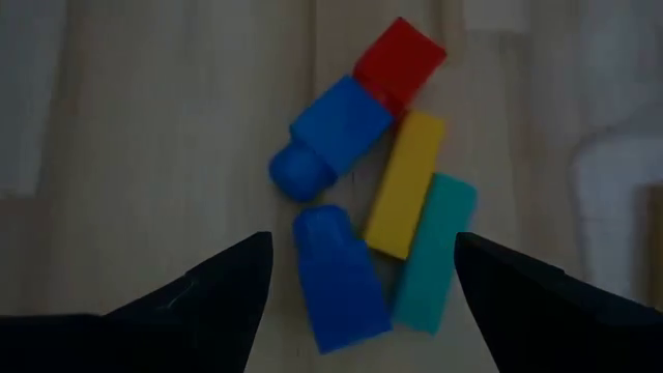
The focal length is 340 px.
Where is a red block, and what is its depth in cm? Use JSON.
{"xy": [400, 57], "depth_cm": 16.5}
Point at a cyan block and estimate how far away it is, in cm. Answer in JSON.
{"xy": [435, 254], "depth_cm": 16.2}
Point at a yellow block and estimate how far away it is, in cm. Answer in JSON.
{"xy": [405, 185], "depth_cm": 16.6}
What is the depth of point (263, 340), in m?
0.160
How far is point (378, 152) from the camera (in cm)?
18.4
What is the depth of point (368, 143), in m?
0.152
